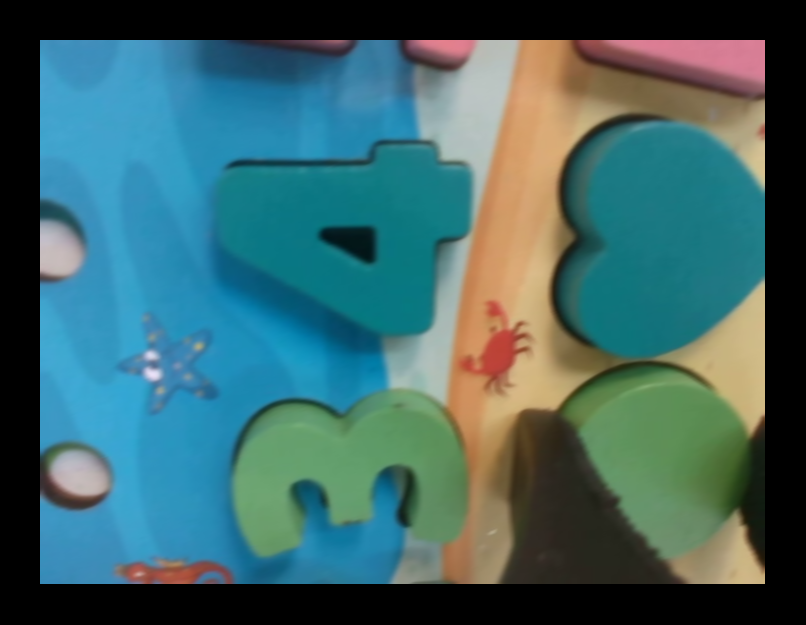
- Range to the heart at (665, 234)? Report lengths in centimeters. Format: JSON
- {"estimate_cm": 10.3}
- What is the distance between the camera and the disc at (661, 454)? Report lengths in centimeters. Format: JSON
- {"estimate_cm": 11.3}
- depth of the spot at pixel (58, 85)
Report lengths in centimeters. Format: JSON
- {"estimate_cm": 9.6}
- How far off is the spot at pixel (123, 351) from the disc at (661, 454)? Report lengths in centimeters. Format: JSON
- {"estimate_cm": 8.7}
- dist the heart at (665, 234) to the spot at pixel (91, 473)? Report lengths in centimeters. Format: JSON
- {"estimate_cm": 9.7}
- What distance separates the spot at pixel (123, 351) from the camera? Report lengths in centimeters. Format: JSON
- {"estimate_cm": 10.6}
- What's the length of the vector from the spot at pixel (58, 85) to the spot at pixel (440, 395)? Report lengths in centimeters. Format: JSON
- {"estimate_cm": 7.2}
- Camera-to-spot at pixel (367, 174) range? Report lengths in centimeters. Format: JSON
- {"estimate_cm": 9.6}
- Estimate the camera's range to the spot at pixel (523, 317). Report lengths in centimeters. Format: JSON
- {"estimate_cm": 11.0}
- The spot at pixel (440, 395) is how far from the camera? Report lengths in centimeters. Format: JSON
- {"estimate_cm": 11.3}
